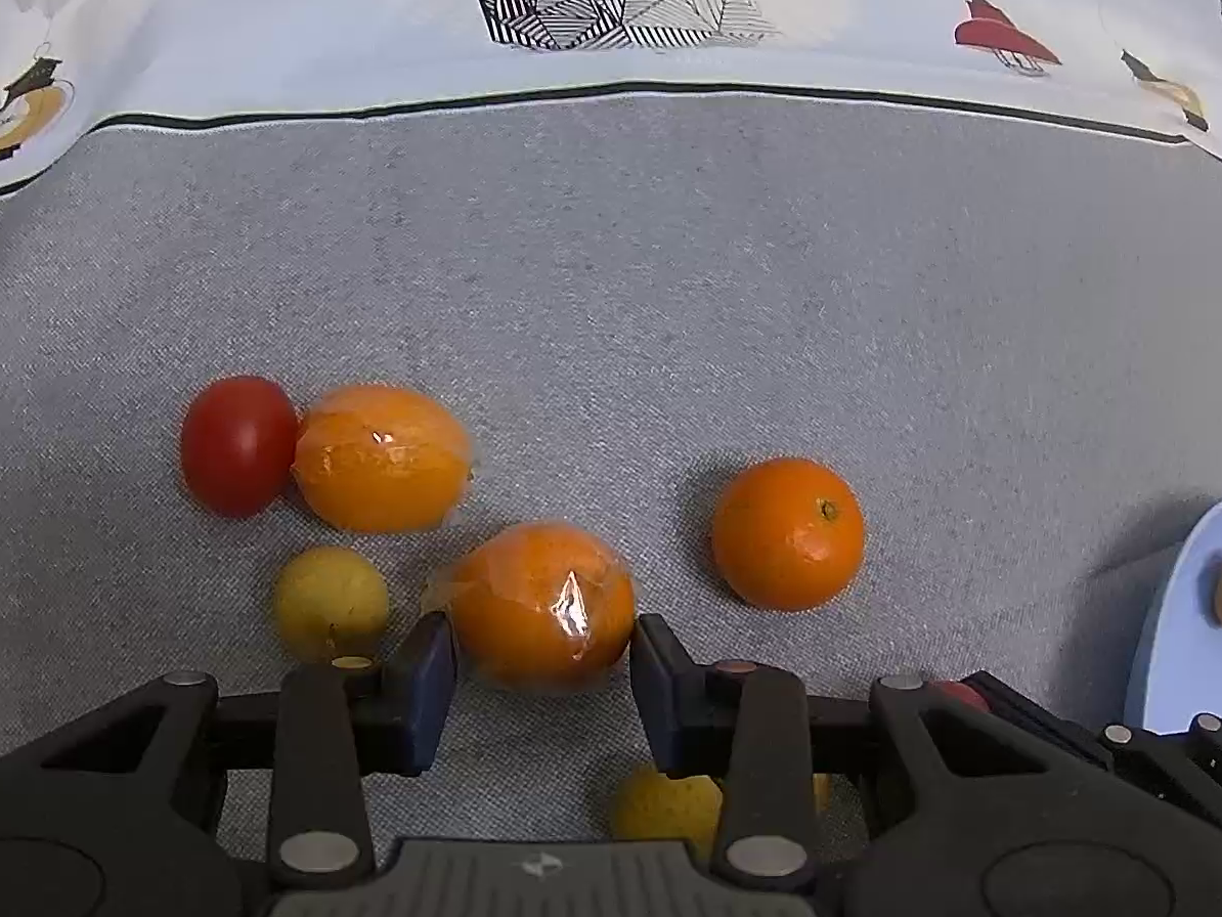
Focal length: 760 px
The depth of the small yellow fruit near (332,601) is 15.7 centimetres.
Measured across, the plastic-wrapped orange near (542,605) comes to 3.5 centimetres.
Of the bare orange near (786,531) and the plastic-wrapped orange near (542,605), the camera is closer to the plastic-wrapped orange.
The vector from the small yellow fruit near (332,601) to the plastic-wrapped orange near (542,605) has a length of 4.9 centimetres.
